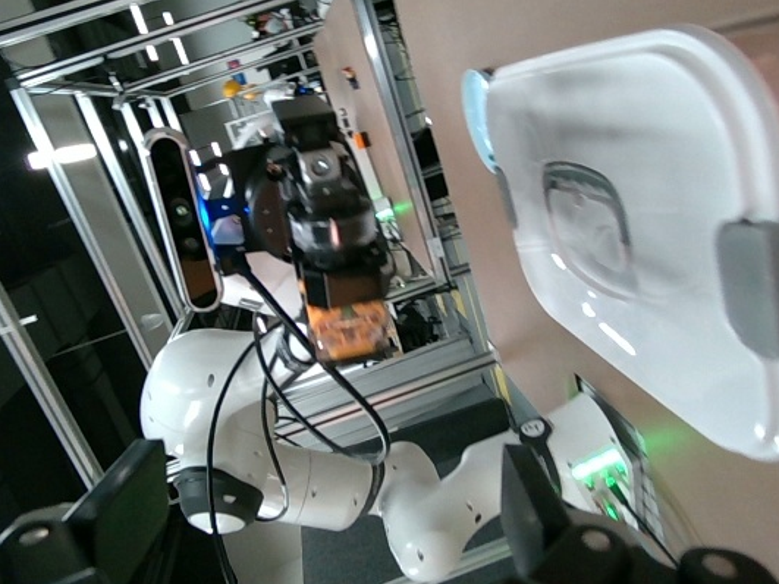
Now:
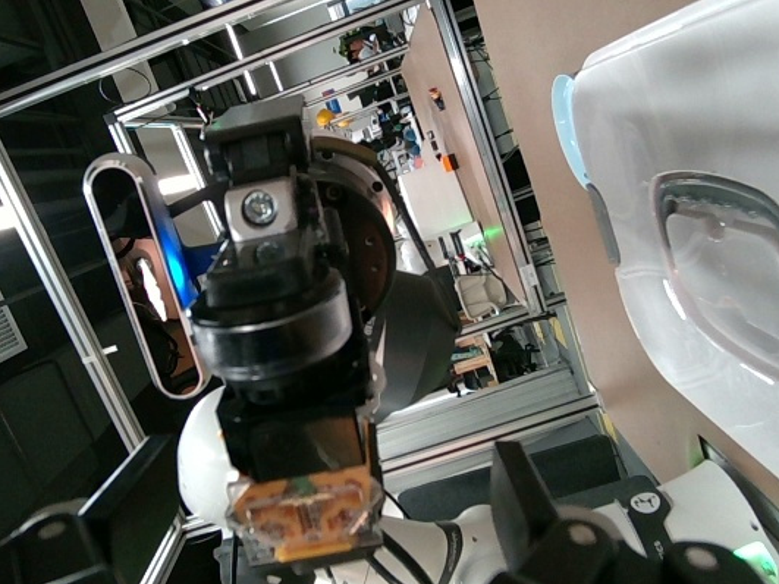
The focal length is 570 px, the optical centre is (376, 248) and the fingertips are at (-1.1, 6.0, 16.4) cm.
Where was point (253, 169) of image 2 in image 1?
[309, 142]
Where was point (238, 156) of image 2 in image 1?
[300, 134]
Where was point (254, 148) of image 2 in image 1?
[310, 130]
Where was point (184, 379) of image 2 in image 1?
[206, 297]
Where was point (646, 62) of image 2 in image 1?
[539, 82]
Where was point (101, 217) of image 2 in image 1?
[155, 177]
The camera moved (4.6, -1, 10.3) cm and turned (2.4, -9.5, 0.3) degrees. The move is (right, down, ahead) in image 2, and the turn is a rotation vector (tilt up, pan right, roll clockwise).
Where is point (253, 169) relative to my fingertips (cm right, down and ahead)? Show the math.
Same point in image 1: (309, 142)
Lens distortion: small
Corrected for the turn = (309, 142) rotated by (-2.4, 9.5, -0.3) degrees = (403, 167)
Shift in x = 403 - 253 = 150 px
Pixels from centre = 403 - 376 = 27 px
Depth = (focal length × move right - pixels from centre × move ahead) / shift = (570 × 4.6 - 27 × 10.3) / 150 = (2622 - 278.1) / 150 = 2343.9 / 150 = 15.6 cm
Right of the camera = (x - centre x) × depth / focal length = (253 - 376) × 15.6 / 570 = -3.4 cm
Down from the camera = (y - centre y) × depth / focal length = (169 - 248) × 15.6 / 570 = -2.2 cm
Offset = (right, down, depth) - fingertips = (-3.4, -2.2, 15.6) - (-1.1, 6.0, 16.4) = (-2.3, -8.2, -0.8) cm
Between the fingers? no
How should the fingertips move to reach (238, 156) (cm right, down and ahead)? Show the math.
Same point in image 1: (300, 134)
Lens distortion: small
Corrected for the turn = (300, 134) rotated by (-2.4, 9.5, -0.3) degrees = (395, 160)
Shift in x = 395 - 238 = 157 px
Pixels from centre = 395 - 376 = 19 px
Depth = (focal length × move right - pixels from centre × move ahead) / shift = (570 × 4.6 - 19 × 10.3) / 157 = (2622 - 195.7) / 157 = 2426.3 / 157 = 15.5 cm
Right of the camera = (x - centre x) × depth / focal length = (238 - 376) × 15.5 / 570 = -3.8 cm
Down from the camera = (y - centre y) × depth / focal length = (156 - 248) × 15.5 / 570 = -2.5 cm
Offset = (right, down, depth) - fingertips = (-3.8, -2.5, 15.5) - (-1.1, 6.0, 16.4) = (-2.7, -8.5, -0.9) cm
Between the fingers? no
